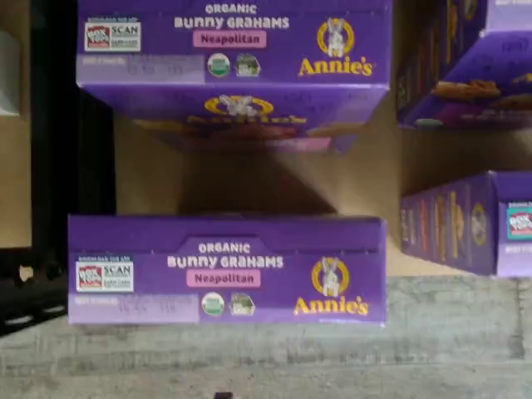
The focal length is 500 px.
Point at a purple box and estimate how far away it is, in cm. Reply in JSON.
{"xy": [143, 270], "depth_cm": 21.5}
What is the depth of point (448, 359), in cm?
46.9
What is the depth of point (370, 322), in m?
0.21
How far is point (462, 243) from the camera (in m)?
0.25
